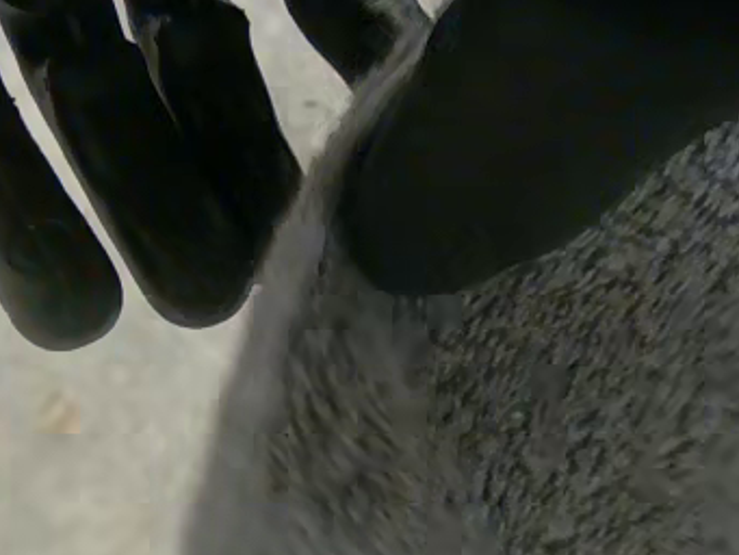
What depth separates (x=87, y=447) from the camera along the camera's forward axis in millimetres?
620

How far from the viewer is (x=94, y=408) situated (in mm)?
627

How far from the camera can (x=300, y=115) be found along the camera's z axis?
0.717 m

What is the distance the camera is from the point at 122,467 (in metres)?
0.623

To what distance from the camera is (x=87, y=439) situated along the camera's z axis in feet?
2.039

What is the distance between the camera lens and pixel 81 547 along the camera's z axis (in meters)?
0.605
